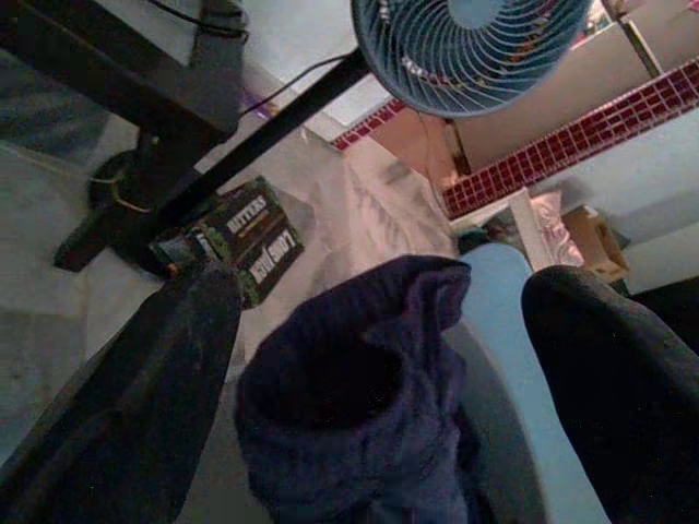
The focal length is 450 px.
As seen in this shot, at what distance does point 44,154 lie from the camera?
0.804 m

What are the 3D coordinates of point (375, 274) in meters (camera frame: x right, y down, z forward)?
(0.015, 0.009, 0.284)

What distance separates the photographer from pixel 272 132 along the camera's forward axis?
0.775m

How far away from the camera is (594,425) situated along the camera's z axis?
0.076m

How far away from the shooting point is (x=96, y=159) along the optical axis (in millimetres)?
881

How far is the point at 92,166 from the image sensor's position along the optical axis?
2.856 ft

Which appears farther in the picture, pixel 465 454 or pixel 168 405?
pixel 465 454

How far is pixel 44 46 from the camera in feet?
1.364

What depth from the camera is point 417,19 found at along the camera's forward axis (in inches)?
20.39

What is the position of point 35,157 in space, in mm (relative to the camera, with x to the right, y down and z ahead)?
(-571, -186, 789)

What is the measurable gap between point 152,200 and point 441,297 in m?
0.456

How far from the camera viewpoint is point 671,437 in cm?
6.0

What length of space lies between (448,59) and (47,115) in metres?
0.761

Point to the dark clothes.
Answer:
(360, 403)

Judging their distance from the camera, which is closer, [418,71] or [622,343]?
[622,343]

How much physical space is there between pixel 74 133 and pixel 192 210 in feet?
0.865

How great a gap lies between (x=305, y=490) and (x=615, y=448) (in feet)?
0.434

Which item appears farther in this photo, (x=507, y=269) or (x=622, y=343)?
(x=507, y=269)
